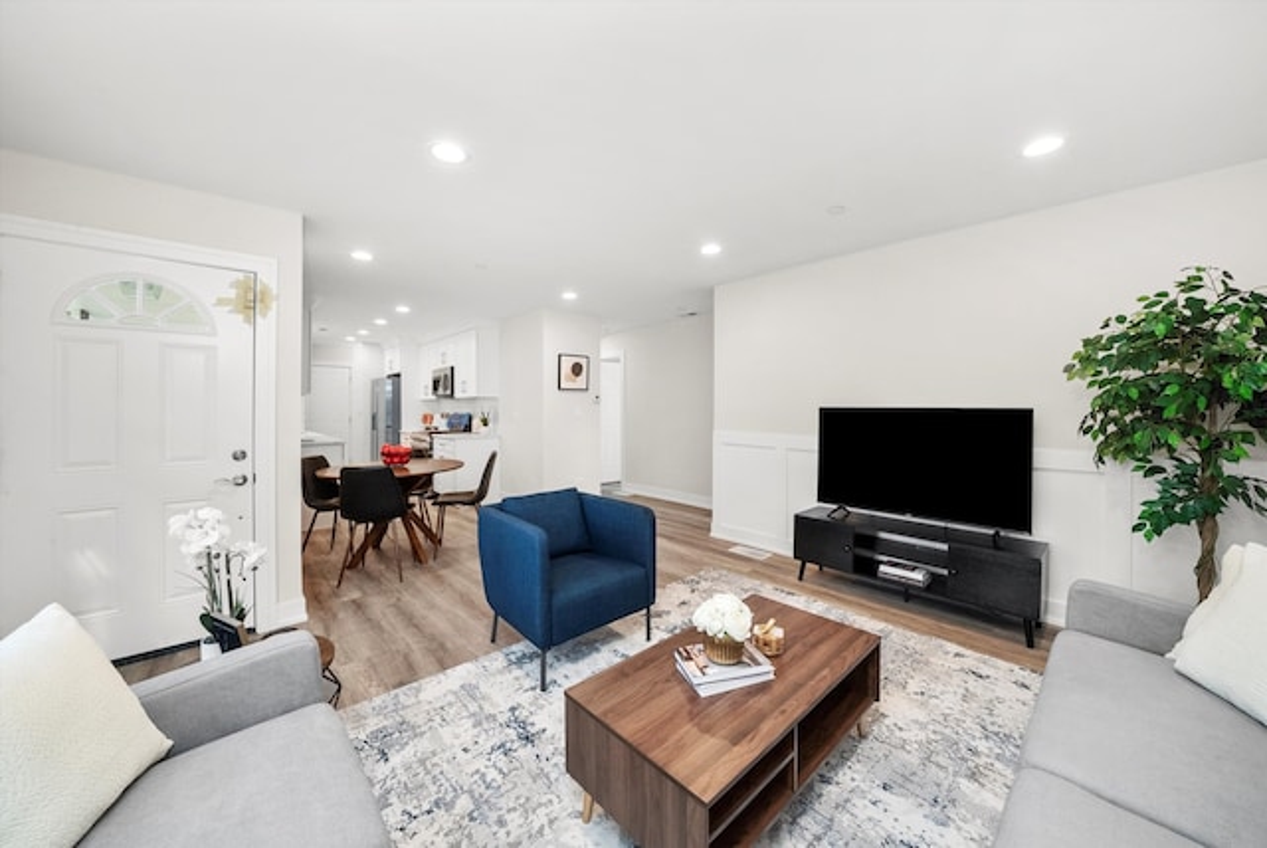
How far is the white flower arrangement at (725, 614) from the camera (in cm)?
158.7
